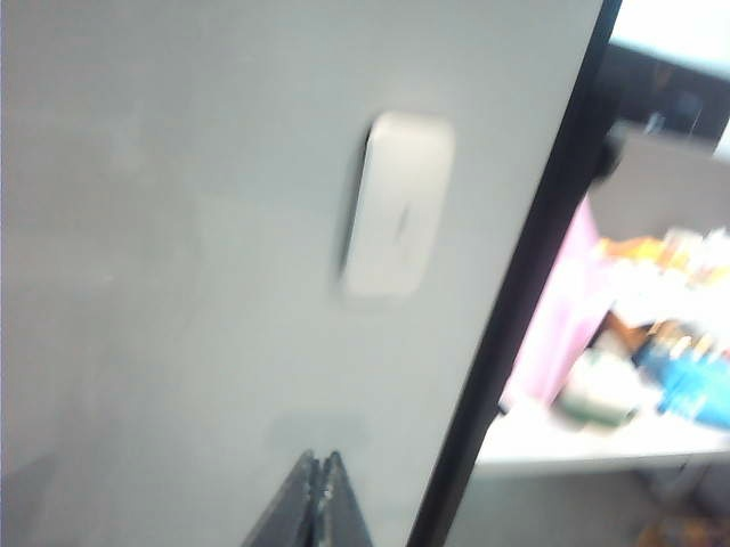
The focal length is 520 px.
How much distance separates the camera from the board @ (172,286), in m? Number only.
0.384
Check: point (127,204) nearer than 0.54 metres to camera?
yep
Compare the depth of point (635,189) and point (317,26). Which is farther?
point (635,189)
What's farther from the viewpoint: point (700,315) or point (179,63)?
point (700,315)
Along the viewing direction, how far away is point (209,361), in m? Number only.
0.426
